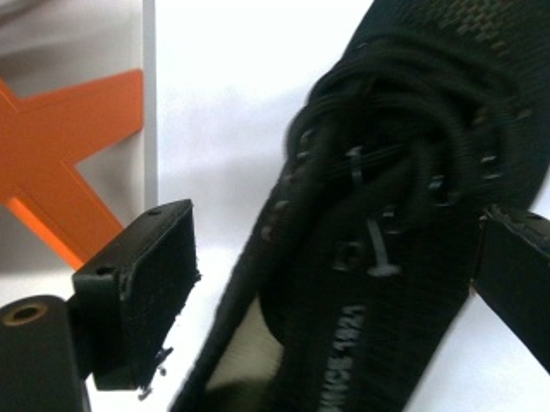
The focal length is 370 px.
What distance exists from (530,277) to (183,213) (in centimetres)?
7.9

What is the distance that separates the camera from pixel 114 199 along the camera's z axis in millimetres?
220

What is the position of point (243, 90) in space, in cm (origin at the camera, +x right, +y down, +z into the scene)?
(-1.8, -6.7, 21.7)

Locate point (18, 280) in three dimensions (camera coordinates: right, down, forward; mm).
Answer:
(-155, 45, 235)

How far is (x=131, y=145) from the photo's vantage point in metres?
0.22

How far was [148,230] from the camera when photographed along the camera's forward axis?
83mm

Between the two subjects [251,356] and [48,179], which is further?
[48,179]

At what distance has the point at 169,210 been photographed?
94 mm

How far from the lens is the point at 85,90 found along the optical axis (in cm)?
17.9

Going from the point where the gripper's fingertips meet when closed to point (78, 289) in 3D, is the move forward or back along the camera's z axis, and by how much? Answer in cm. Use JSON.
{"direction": "back", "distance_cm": 4.6}

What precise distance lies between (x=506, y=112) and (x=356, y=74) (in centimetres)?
5.4

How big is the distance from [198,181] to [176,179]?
15mm

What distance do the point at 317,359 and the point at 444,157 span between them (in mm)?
79

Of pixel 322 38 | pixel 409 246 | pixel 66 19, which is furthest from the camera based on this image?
pixel 66 19

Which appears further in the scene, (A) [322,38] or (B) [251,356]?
(A) [322,38]

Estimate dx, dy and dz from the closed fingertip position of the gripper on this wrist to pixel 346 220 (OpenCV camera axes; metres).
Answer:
(0.007, -0.002, 0.006)

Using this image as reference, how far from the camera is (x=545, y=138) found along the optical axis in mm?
124

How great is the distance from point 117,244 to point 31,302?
1.7cm

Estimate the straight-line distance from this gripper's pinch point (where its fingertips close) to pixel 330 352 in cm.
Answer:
4.6

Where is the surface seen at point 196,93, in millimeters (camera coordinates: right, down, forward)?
(-46, -67, 226)

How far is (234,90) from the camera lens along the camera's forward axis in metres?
0.22

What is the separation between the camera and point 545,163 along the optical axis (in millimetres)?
128

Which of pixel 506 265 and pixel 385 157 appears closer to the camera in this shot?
pixel 506 265

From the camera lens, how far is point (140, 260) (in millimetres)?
71

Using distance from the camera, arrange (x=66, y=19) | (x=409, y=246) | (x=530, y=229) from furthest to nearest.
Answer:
(x=66, y=19) → (x=409, y=246) → (x=530, y=229)

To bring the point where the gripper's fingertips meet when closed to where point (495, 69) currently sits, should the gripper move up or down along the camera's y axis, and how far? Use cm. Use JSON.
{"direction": "up", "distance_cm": 5.4}
